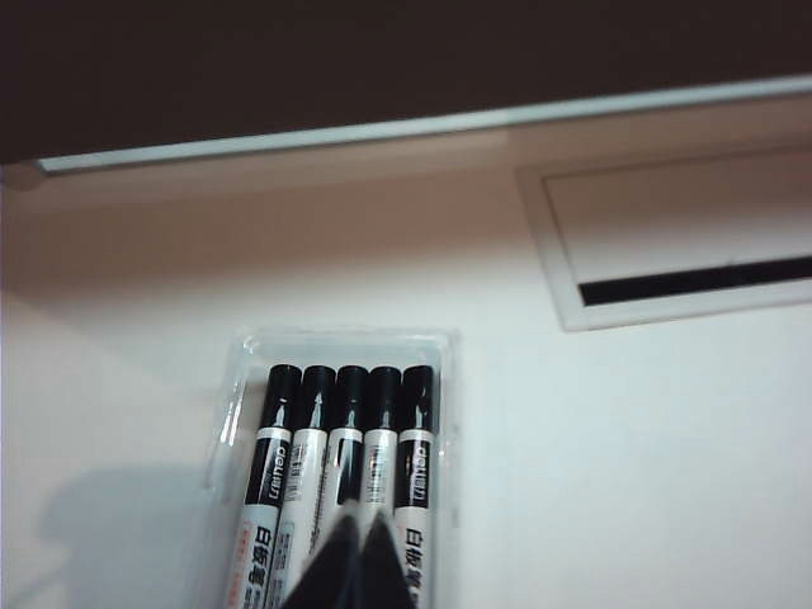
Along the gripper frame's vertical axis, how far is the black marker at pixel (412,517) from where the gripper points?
4.1 inches down
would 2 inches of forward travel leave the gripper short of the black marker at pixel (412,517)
yes
